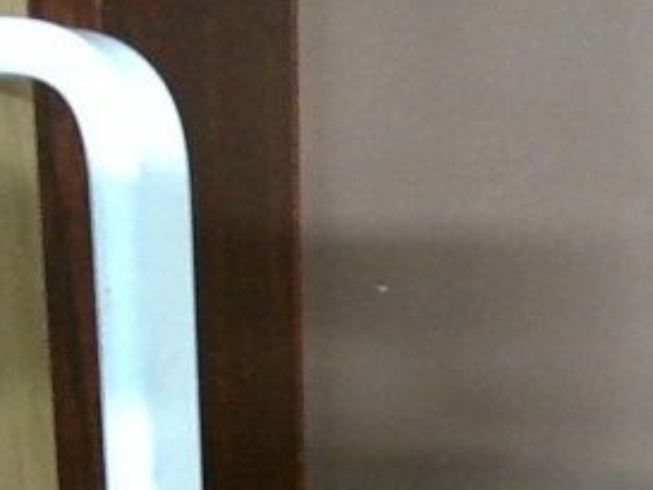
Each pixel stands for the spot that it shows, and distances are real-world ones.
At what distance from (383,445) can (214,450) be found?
6.1cm

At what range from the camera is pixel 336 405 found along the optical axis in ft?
0.95

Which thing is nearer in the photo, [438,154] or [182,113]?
[182,113]

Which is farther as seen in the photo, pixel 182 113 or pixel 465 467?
pixel 465 467

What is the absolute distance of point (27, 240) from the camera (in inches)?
6.06

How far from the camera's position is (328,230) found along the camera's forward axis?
286 millimetres

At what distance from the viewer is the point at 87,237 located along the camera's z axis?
0.16 meters

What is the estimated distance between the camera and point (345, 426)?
290 mm

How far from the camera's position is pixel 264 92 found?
0.866 feet

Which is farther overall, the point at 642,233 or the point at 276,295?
the point at 276,295

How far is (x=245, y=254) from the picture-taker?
0.26 metres

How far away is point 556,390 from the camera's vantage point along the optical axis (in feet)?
0.85

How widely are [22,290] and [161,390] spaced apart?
39mm

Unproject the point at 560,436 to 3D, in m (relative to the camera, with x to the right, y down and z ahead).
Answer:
(0.068, 0.056, 0.260)

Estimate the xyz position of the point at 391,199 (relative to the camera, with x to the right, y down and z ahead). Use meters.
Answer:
(0.020, -0.013, 0.276)

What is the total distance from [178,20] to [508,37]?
9.0 cm

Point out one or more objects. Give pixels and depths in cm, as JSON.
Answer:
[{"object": "white loop handle", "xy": [144, 424], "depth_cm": 12.6}]
